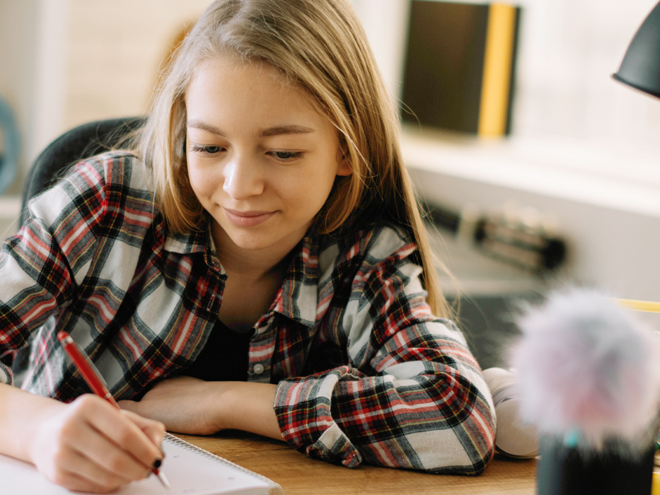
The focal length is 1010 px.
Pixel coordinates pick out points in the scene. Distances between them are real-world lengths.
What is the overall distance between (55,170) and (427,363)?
55 centimetres

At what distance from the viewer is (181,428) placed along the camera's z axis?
38.2 inches

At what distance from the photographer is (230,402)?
964mm

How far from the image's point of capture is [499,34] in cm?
340

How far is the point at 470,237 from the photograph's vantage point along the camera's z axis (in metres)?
3.17

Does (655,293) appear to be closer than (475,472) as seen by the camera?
No

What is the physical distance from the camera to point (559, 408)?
624 millimetres

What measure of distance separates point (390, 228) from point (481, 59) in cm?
234

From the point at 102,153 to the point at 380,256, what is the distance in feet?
1.17

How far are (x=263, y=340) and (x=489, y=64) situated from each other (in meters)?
2.48

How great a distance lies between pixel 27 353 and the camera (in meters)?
1.22

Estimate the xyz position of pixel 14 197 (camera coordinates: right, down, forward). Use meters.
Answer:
(-0.72, -0.11, 2.25)

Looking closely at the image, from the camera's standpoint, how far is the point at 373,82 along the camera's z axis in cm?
111

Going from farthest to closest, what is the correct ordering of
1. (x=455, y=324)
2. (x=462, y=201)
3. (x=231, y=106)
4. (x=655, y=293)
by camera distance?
(x=462, y=201), (x=655, y=293), (x=455, y=324), (x=231, y=106)

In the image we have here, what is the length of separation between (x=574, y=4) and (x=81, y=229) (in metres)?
2.59

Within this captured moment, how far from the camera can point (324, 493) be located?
821mm

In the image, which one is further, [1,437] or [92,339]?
[92,339]

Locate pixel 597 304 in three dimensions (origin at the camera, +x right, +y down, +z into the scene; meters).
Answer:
(0.16, 0.03, 0.63)

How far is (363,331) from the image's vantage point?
113cm

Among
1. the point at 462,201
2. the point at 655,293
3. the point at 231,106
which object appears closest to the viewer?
the point at 231,106

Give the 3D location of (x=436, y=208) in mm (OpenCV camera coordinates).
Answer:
(339, -125, 3323)

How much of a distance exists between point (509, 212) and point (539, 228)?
0.51 ft

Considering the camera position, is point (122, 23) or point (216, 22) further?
point (122, 23)
